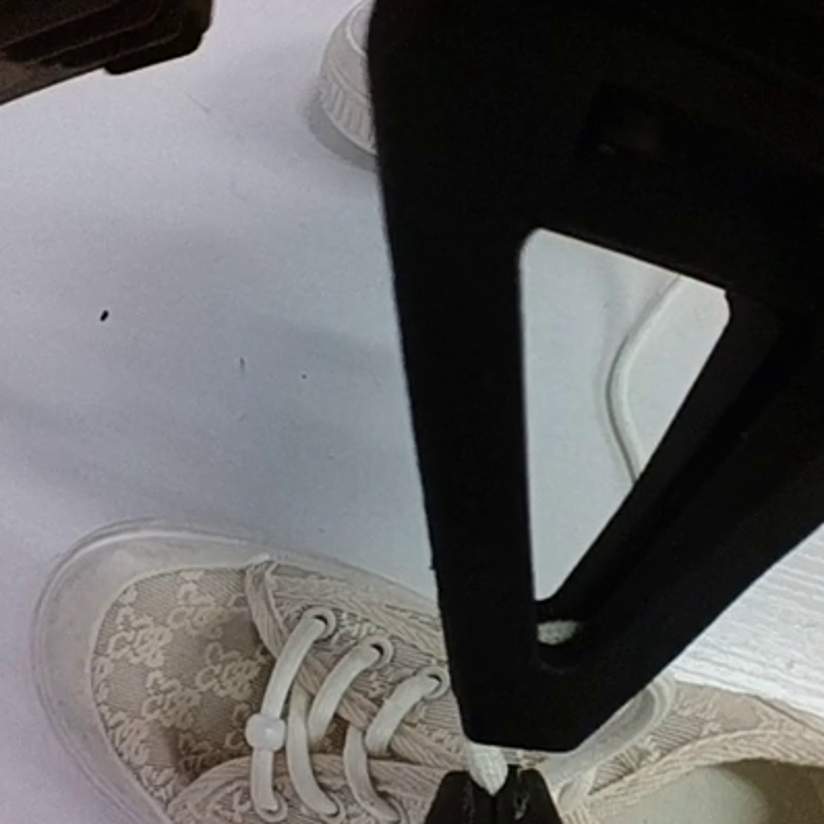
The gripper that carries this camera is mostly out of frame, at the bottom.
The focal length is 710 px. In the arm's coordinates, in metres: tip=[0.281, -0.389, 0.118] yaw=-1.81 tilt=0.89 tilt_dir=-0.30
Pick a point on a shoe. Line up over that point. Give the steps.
Shoe: pixel (170, 673)
Spot straight below the gripper: (502, 791)
Gap right in the image ~ -0.081 m
Gap up in the image ~ 0.020 m
Image right, in the arm's axes = (cos(yaw), sin(yaw)) = (cos(-1.81), sin(-1.81)) = (-0.237, -0.972)
Image up, in the arm's axes = (-sin(yaw), cos(yaw)) = (0.972, -0.237)
Move = gap right * image right + gap up * image up = -0.081 * (-0.237, -0.972) + 0.020 * (0.972, -0.237) = (0.039, 0.074) m
Target = tip + move = (0.281, -0.389) + (0.039, 0.074) = (0.320, -0.315) m
Distance to move = sqrt(0.039**2 + 0.074**2) = 0.084 m
Lined up before moving (within 0.02 m)? 0.084 >= 0.02, so no
